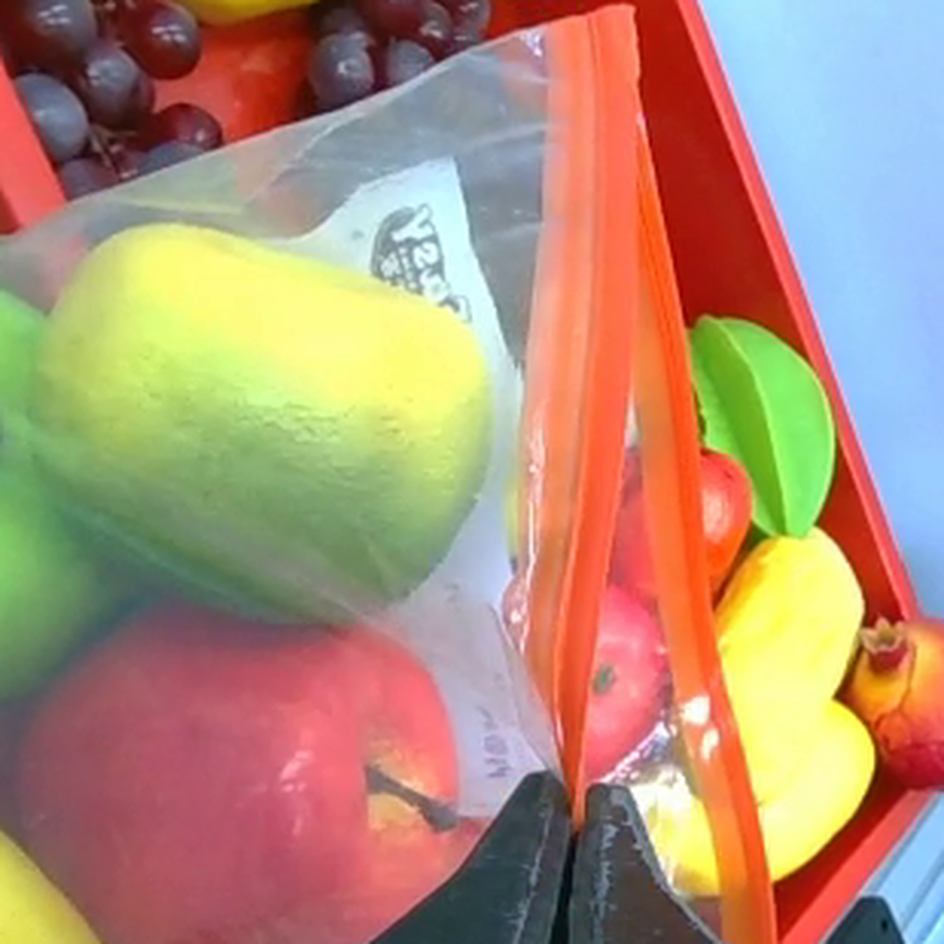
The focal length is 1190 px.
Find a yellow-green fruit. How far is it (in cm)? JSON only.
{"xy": [263, 418], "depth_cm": 17.3}
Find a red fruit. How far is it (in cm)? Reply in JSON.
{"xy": [939, 698], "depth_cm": 44.2}
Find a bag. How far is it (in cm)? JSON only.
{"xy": [132, 555], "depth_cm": 18.5}
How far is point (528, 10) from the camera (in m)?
0.468
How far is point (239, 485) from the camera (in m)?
0.176
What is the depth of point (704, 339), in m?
0.457
